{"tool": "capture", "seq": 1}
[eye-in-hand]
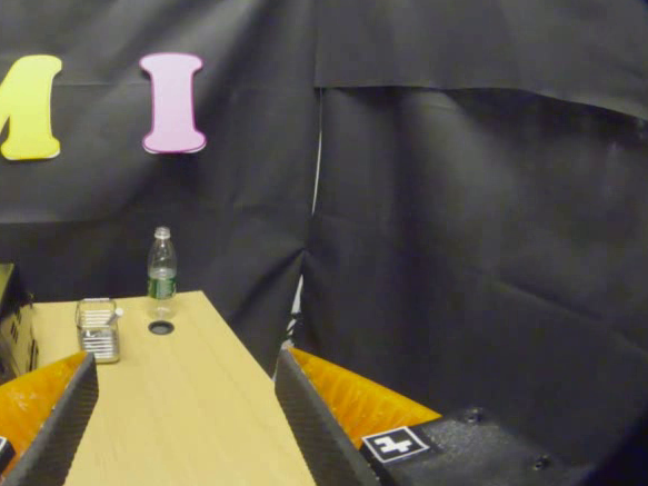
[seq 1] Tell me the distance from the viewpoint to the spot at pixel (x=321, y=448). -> About 3.8 inches from the camera.
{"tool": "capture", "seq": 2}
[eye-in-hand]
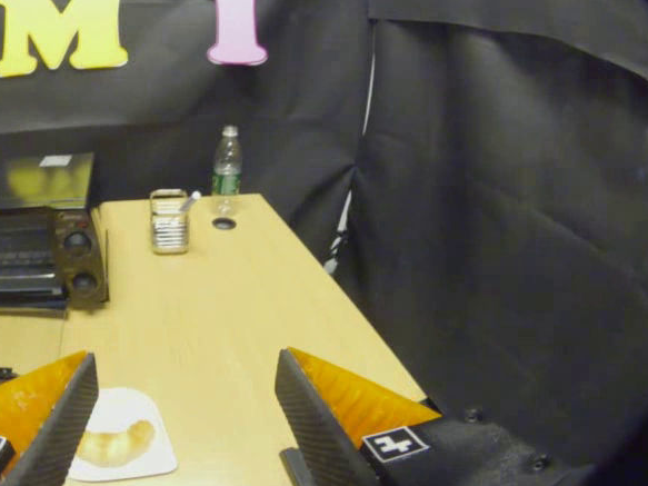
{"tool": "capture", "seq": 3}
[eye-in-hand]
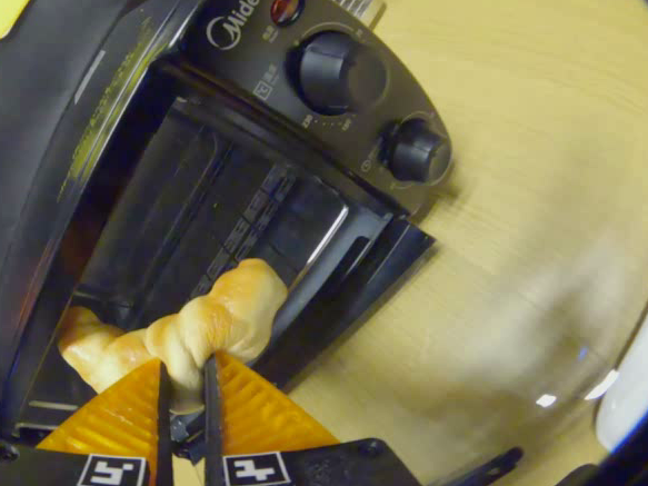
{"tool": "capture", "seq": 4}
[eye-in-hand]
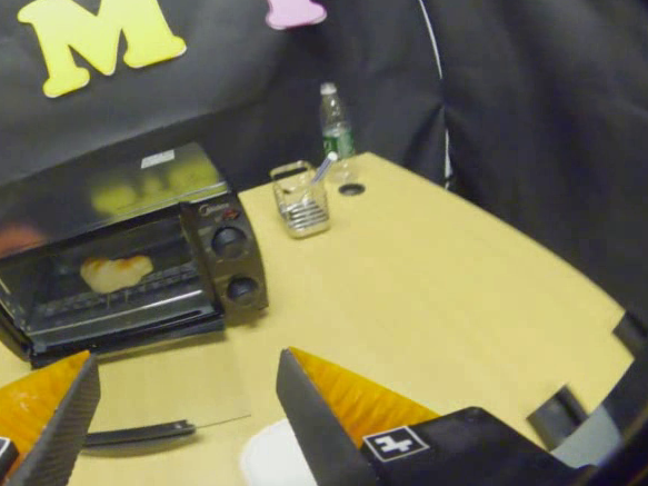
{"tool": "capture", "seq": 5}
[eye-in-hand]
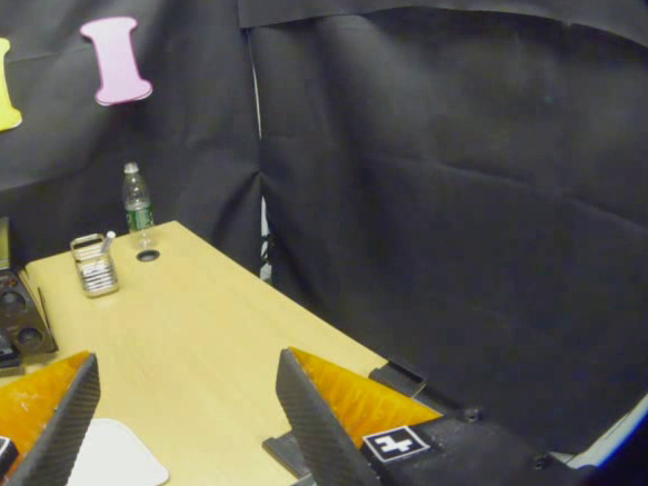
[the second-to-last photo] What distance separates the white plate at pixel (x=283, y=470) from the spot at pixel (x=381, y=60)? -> Around 41.5 inches, point to point.
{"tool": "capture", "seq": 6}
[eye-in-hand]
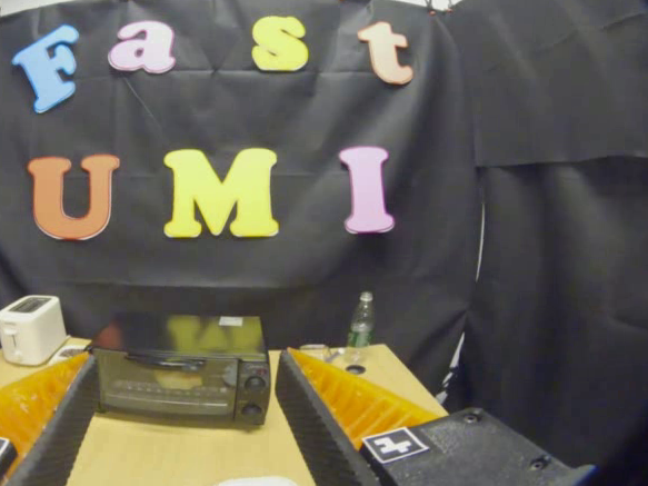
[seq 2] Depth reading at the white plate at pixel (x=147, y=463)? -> The depth is 10.8 inches.
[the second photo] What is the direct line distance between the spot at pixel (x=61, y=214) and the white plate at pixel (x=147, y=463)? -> Roughly 14.2 inches.
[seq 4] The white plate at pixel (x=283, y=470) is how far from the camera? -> Looks like 9.9 inches.
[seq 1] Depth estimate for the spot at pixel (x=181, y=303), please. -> The spot at pixel (x=181, y=303) sits about 29.3 inches away.
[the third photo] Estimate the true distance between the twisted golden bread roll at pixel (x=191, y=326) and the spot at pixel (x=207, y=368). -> About 0.8 inches, straight-line.
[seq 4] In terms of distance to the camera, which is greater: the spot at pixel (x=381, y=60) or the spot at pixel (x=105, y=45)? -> My answer is the spot at pixel (x=381, y=60).
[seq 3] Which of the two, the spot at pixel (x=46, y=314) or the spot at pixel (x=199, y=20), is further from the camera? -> My answer is the spot at pixel (x=46, y=314).
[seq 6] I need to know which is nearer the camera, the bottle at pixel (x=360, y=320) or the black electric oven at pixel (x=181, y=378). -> the black electric oven
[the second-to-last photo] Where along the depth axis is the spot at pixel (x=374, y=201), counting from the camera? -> It's about 39.3 inches away.
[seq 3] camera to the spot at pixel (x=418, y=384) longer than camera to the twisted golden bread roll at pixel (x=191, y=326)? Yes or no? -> Yes.
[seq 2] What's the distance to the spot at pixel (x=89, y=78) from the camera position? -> Maybe 25.8 inches.
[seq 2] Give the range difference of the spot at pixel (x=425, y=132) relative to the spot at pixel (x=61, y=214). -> by 24.5 inches
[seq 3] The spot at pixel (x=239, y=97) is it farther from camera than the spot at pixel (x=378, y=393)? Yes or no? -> No.
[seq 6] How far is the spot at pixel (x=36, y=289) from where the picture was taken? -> The depth is 31.6 inches.
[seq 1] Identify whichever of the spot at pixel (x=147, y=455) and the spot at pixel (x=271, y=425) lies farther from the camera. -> The spot at pixel (x=271, y=425) is deeper.
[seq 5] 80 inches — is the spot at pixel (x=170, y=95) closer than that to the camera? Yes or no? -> Yes.
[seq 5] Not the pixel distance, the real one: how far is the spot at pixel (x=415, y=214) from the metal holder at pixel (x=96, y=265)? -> It's about 30.5 inches.
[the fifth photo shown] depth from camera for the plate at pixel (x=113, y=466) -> I'd estimate 10.7 inches.
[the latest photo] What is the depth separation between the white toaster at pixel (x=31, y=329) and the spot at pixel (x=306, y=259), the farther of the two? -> Looks like 20.1 inches.
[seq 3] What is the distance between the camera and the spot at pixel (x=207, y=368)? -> I'd estimate 4.7 inches.
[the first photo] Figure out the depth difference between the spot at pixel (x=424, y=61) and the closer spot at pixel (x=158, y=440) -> About 16.1 inches.
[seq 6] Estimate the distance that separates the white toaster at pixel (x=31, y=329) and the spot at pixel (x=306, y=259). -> It's about 32.5 inches.
